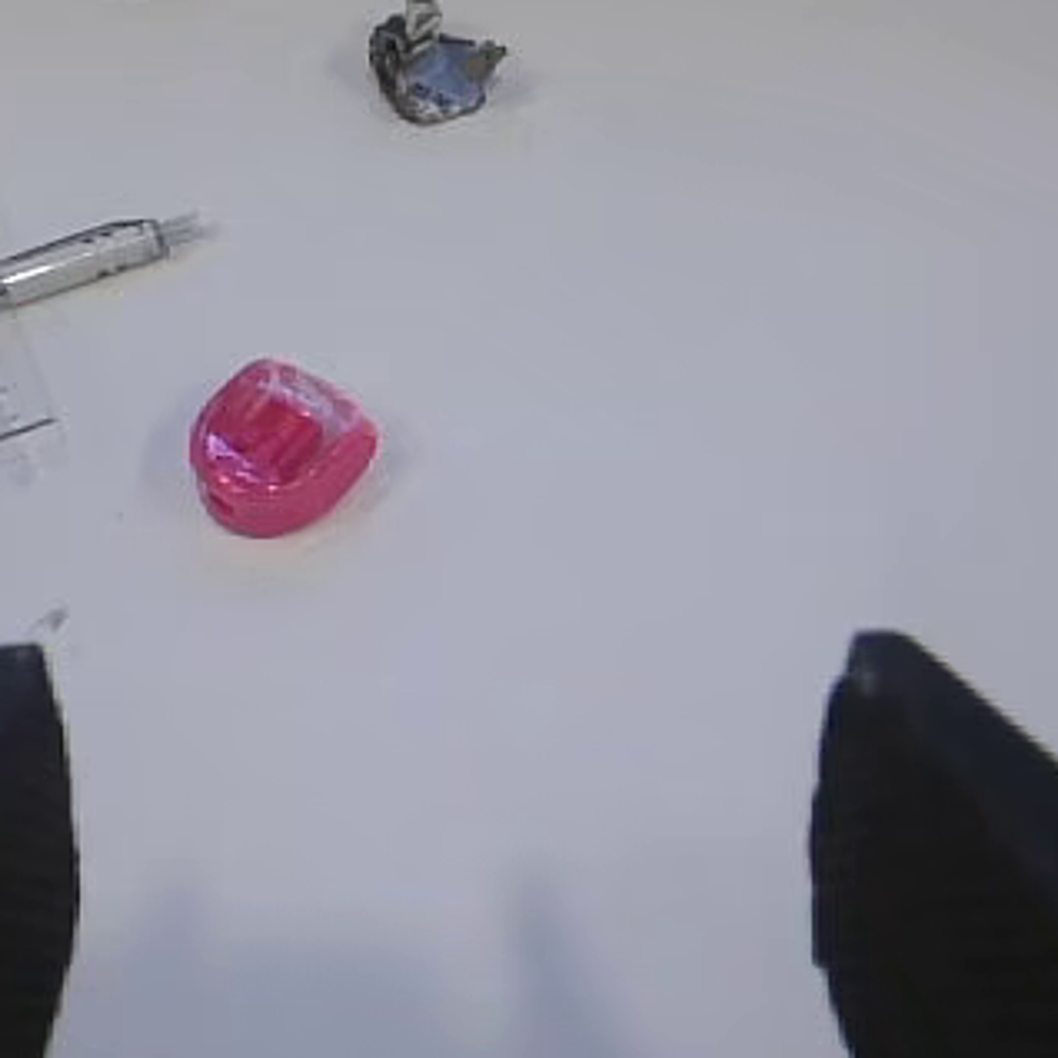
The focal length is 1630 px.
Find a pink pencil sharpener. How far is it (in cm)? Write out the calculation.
Pixel: (284, 440)
Edge pixels: (210, 513), (335, 388)
Size in pixels = √((335 − 210)² + (513 − 388)²) = 177 px
Physical size ≈ 4.2 cm
Distance = focal length × physical size ÷ size in pixels = 1630 × 4.2 ÷ 177 = 38.7 cm
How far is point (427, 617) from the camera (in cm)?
36.3
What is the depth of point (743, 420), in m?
0.39
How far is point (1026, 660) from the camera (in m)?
0.35
